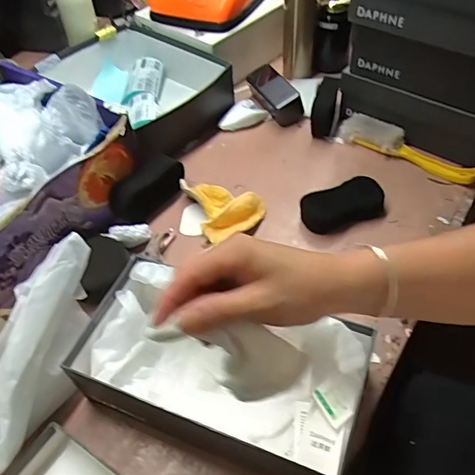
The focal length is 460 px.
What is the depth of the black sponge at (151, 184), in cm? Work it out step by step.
Endpoints: (114, 215), (182, 163)
Real size ≈ 13.5 cm
Apparent size = √((182 − 114)² + (215 − 163)²) = 86 px
Distance from the camera = focal length × real size / apparent size = 460 × 13.5 / 86 = 72.2 cm
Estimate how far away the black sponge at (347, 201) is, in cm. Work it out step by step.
Endpoints: (301, 219), (384, 192)
Real size ≈ 13.2 cm
Apparent size = √((384 − 301)² + (219 − 192)²) = 87 px
Distance from the camera = focal length × real size / apparent size = 460 × 13.2 / 87 = 69.8 cm
